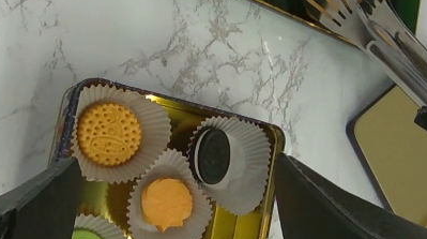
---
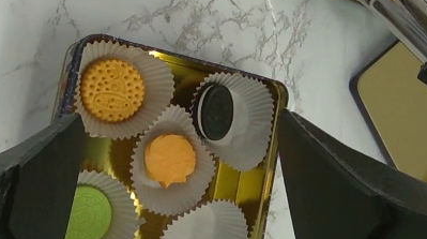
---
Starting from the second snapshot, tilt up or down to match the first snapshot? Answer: up
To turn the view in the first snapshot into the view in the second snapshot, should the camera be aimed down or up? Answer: down
